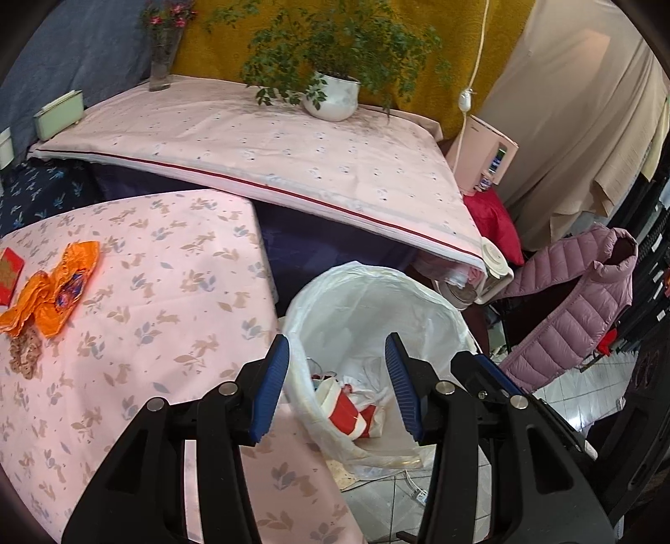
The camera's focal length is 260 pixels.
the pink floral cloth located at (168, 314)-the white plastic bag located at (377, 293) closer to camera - The pink floral cloth
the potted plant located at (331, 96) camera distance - 0.585 m
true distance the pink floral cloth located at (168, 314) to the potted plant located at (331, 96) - 0.650 m
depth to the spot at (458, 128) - 0.751 m
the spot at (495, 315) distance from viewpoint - 1.056 m
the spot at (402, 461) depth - 0.195 m
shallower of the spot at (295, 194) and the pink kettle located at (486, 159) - The spot at (295, 194)
